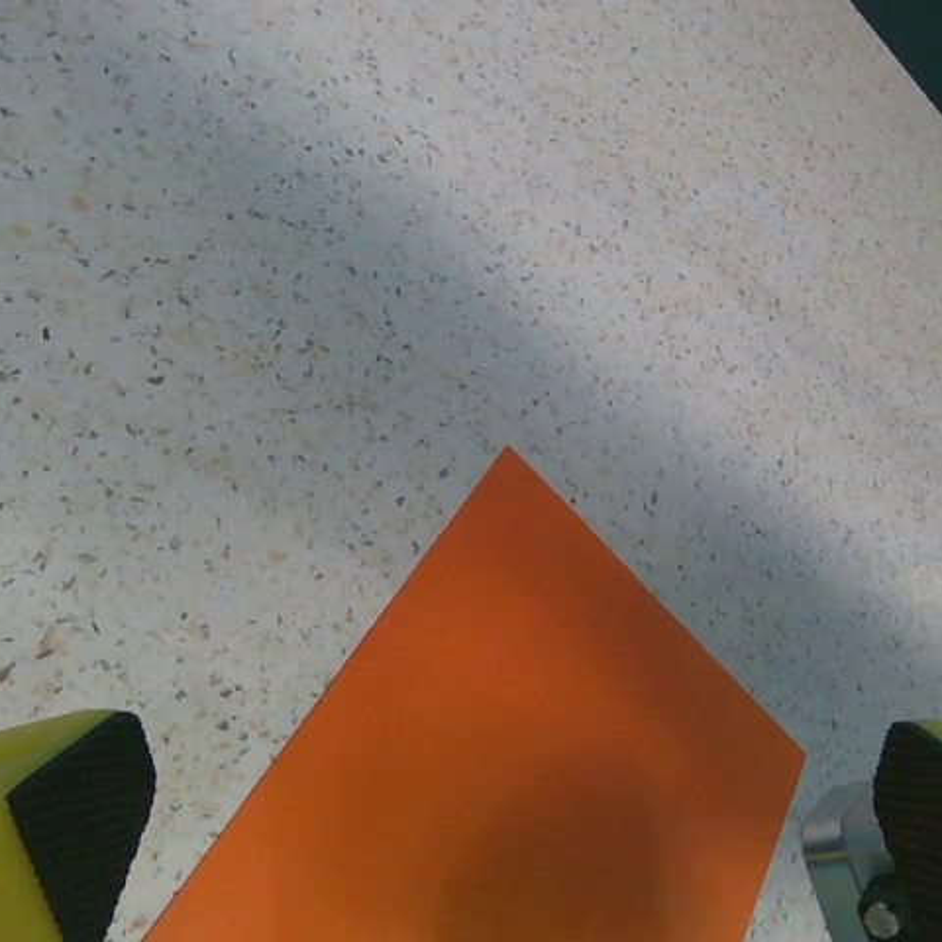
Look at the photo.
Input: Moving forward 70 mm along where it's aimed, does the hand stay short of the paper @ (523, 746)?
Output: yes
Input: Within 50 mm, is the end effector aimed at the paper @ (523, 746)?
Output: no
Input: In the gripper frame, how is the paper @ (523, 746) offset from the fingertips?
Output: 3 mm to the right, 122 mm down, 115 mm forward
